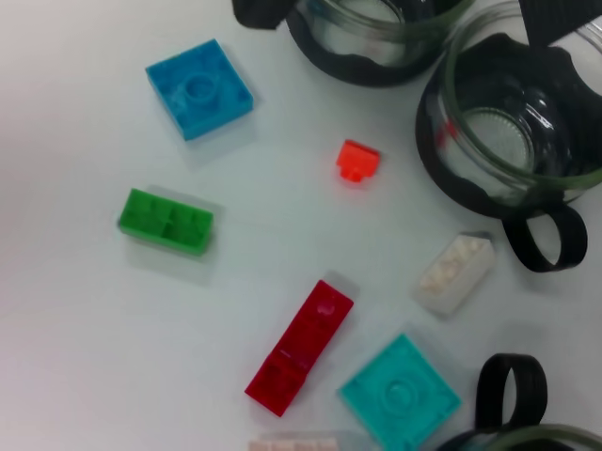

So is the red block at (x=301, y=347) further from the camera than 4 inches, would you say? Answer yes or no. yes
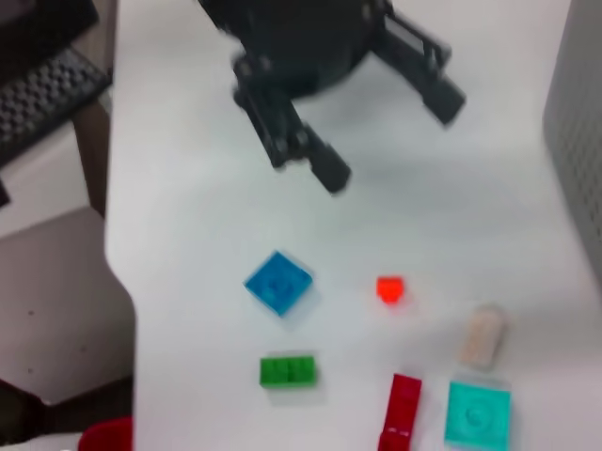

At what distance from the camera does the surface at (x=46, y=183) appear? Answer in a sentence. It's about 27.6 inches away.
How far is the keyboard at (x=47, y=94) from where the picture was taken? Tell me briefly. Roughly 29.3 inches from the viewpoint.
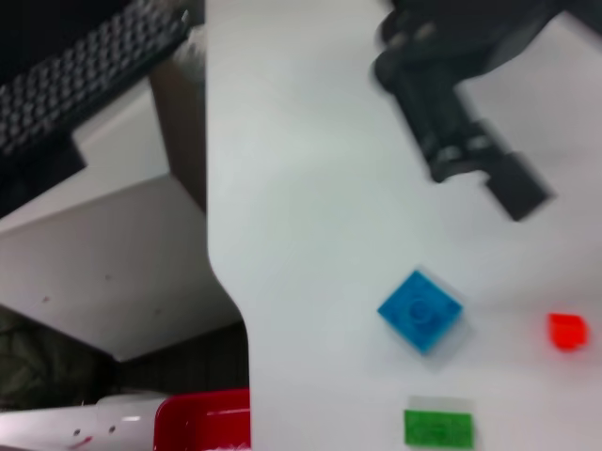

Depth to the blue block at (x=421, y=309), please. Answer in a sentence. The depth is 11.5 inches.
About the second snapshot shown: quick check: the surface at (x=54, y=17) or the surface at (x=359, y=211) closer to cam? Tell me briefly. Closer: the surface at (x=359, y=211)
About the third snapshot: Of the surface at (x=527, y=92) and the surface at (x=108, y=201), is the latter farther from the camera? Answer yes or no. yes
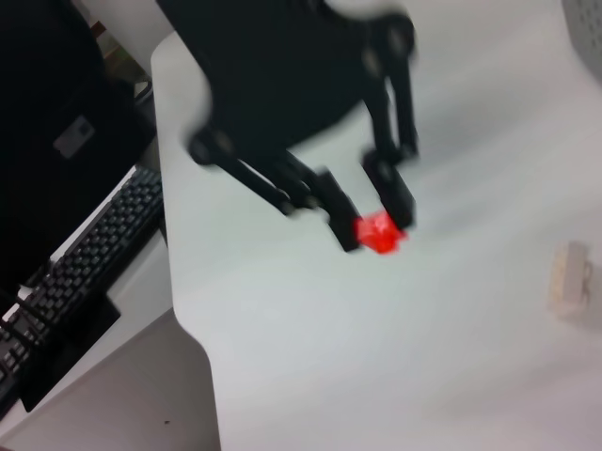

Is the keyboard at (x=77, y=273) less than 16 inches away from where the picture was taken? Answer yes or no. no
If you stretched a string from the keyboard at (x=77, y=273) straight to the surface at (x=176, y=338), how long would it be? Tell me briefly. approx 7.2 inches
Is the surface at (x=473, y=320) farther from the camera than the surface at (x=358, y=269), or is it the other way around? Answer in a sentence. The surface at (x=358, y=269) is further.
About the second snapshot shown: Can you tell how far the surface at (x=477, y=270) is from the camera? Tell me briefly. Roughly 13.7 inches.
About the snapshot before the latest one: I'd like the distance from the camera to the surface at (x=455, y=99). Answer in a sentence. The surface at (x=455, y=99) sits about 8.1 inches away.
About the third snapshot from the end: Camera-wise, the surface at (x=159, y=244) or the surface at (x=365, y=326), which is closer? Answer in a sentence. The closer one is the surface at (x=365, y=326).
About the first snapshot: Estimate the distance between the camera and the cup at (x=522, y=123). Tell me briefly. Somewhere near 9.7 inches.
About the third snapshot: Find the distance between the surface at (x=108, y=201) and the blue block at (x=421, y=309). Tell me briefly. Just about 17.8 inches.
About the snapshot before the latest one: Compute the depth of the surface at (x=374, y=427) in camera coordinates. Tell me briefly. 11.1 inches.
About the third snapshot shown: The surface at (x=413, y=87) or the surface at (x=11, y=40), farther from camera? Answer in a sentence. It would be the surface at (x=11, y=40).
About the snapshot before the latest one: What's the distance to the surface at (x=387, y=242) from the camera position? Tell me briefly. Approximately 12.7 inches.
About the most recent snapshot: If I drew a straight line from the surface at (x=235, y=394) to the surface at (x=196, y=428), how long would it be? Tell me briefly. Somewhere around 22.7 inches.
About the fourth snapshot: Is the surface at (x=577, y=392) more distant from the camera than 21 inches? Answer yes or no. no
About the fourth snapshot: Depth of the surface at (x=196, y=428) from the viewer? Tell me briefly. 34.1 inches.
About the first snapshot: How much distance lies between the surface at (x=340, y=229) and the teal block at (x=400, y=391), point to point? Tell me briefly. Best guess: 2.6 inches.
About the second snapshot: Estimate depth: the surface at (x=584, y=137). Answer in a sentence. I'd say 12.2 inches.
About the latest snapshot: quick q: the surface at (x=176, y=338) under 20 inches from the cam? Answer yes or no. no
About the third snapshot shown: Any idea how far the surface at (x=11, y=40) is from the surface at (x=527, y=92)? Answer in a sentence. It's about 19.6 inches.
